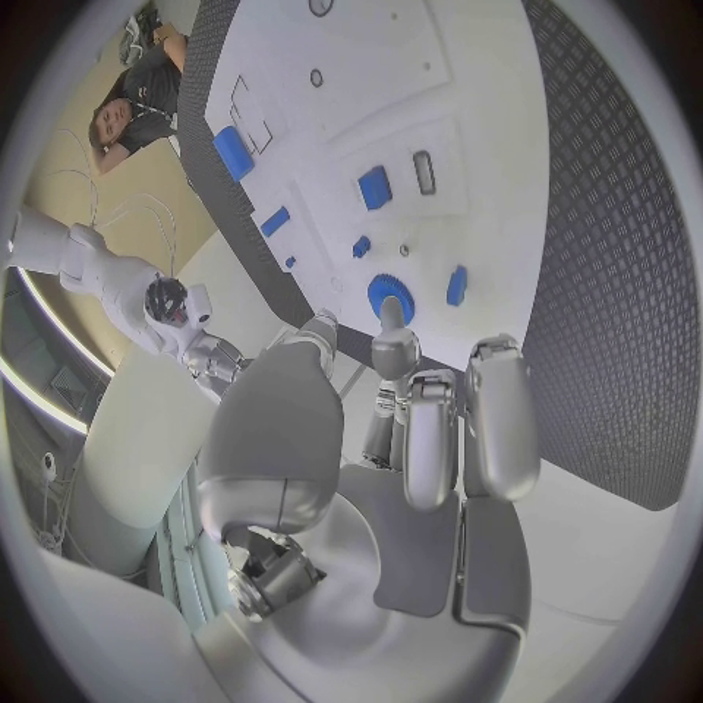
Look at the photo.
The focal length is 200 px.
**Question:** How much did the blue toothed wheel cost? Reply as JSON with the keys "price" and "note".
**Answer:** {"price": null, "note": "The price can't be told from the photo."}

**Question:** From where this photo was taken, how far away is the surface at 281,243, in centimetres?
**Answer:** about 28.7 cm

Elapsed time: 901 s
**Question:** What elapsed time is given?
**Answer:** 901 seconds

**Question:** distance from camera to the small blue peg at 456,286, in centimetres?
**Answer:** about 14.1 cm

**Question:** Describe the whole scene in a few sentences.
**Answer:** A silver-grey robotic hand reaches toward a white board that holds several blue pieces, including a round toothed one. The board has outlines and slots in various shapes, and there is dark textured material around it. A white robot arm is on the left, and a person in a dark shirt is visible in the upper left.

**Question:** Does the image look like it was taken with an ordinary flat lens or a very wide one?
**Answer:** It looks like a very wide fisheye lens, with curved distortion and dark rounded edges.

